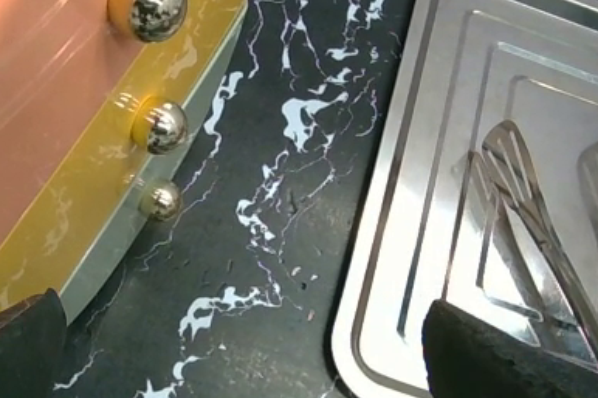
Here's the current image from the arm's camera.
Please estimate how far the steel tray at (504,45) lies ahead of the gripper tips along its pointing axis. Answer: Looks like 0.319 m.
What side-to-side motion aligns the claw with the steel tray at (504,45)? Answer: For the steel tray at (504,45): 0.191 m to the right.
